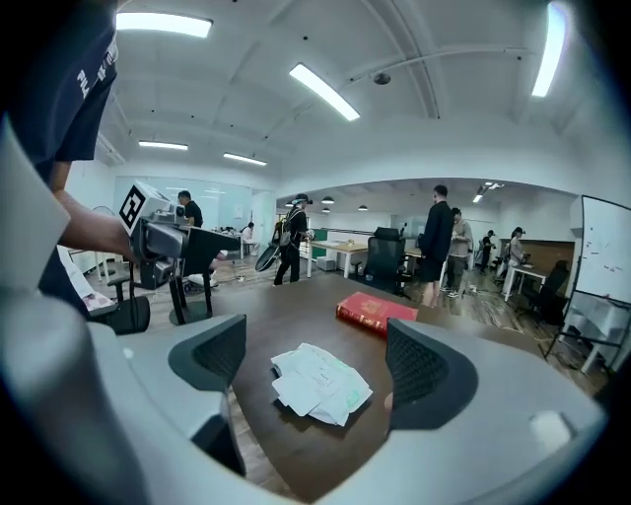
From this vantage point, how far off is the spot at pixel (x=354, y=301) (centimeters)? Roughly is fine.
59 cm
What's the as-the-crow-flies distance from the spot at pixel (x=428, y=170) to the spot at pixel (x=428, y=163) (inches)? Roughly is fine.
6 in
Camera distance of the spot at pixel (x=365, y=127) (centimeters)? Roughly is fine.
306 cm
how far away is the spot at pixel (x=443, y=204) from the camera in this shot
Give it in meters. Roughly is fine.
1.47 m
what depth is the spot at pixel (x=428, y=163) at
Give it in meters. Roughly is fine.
2.26 m
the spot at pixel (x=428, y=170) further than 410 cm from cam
no
